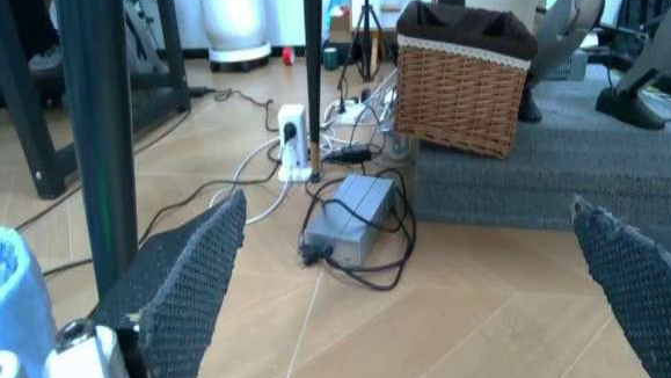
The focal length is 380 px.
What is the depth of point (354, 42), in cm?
226.0
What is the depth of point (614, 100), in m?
1.112
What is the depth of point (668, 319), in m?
0.084
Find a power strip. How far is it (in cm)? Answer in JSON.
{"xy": [333, 230], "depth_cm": 83.2}
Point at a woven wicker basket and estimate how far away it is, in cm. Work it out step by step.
Location: (459, 92)
Opposite edges: (398, 84), (517, 109)
Size in the image = sqrt((517 - 398)^2 + (109 - 84)^2) = 122 px
Physical size ≈ 28.0 cm
Distance from the camera = focal length * physical size / size in the image = 380 * 28.0 / 122 = 87.2 cm
